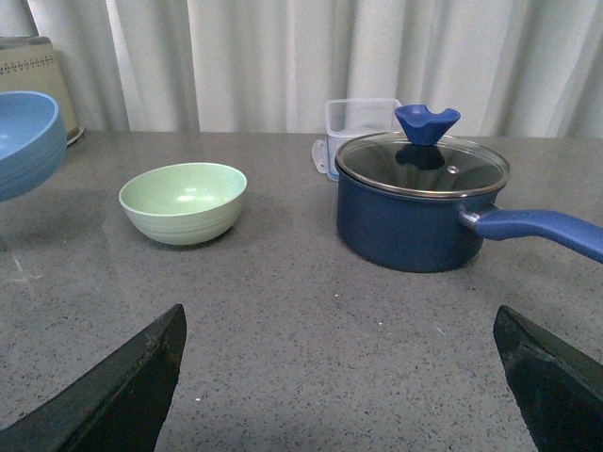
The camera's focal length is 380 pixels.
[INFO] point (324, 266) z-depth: 0.375 m
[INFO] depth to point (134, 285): 0.350 m
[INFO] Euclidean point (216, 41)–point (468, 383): 0.681 m
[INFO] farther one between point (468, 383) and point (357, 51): point (357, 51)
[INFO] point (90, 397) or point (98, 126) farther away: point (98, 126)
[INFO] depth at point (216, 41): 0.686 m
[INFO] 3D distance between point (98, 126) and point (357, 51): 0.554 m
